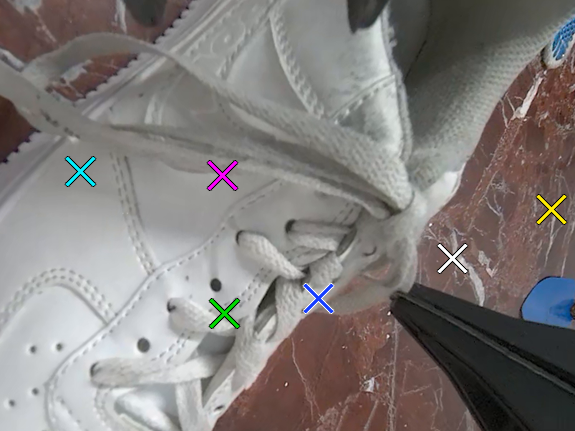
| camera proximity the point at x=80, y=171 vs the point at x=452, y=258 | The point at x=80, y=171. |
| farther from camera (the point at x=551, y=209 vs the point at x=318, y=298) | The point at x=551, y=209. |
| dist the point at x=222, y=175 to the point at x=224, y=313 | 3.5 centimetres. |
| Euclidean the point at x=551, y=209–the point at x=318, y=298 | 38.1 centimetres. |
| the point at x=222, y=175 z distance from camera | 13.1 centimetres. |
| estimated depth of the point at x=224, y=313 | 13.1 centimetres. |
